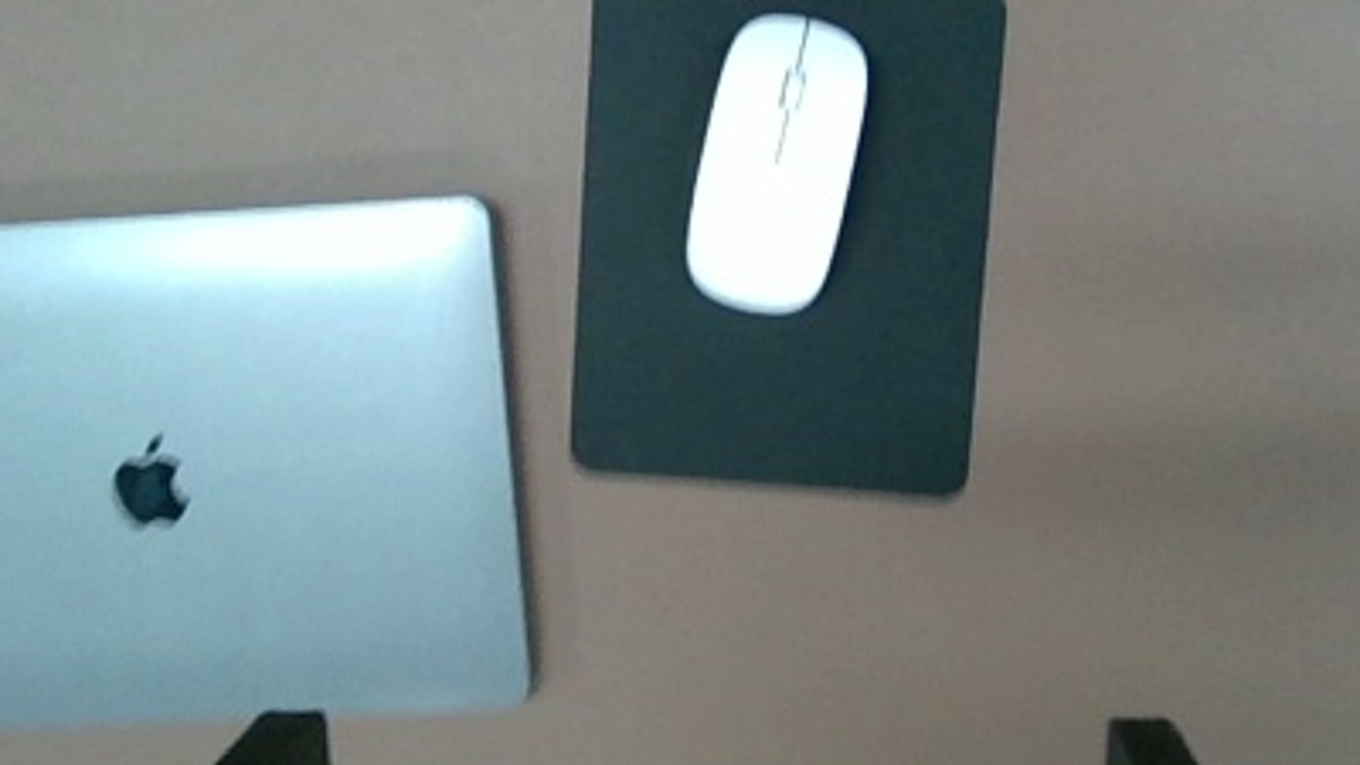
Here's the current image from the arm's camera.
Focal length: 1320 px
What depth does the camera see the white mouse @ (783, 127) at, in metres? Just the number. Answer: 0.51
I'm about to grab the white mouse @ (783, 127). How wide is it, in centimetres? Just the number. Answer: 6
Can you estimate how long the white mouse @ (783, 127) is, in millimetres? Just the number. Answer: 117
